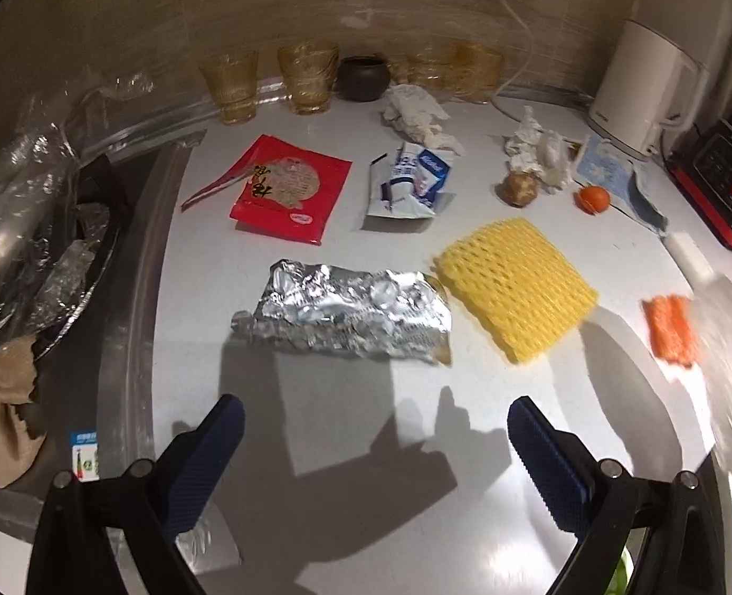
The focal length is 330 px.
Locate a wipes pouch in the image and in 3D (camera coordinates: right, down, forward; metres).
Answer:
(414,180), at (0.034, -0.085, 0.222)

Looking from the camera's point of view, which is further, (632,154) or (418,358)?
(632,154)

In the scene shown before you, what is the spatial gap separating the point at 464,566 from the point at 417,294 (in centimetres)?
16.3

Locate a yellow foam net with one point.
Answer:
(519,285)

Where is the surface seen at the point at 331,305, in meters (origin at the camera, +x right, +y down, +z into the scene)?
(-0.021, 0.005, 0.199)

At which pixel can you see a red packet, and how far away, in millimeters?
(287, 185), 251 millimeters

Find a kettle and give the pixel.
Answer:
[640,90]

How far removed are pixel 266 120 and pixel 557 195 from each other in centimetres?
35.1

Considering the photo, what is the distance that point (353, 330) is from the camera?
0.190 meters

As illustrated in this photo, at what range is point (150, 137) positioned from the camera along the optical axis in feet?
1.132

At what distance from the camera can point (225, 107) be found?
329mm

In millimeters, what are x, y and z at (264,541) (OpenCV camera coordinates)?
(-52, 120, 122)

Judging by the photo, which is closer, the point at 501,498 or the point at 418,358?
the point at 501,498

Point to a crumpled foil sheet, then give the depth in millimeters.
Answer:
(350, 317), 195 millimeters

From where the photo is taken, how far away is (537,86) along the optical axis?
449 mm

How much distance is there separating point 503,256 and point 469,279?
0.033 metres

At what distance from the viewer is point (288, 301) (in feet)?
0.654

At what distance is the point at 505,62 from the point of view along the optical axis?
40.5 centimetres

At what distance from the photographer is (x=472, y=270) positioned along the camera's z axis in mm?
194

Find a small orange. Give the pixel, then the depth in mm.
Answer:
(593, 198), 263 mm

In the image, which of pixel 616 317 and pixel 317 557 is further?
pixel 616 317

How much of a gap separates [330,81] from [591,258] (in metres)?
0.351

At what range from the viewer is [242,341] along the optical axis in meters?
0.186
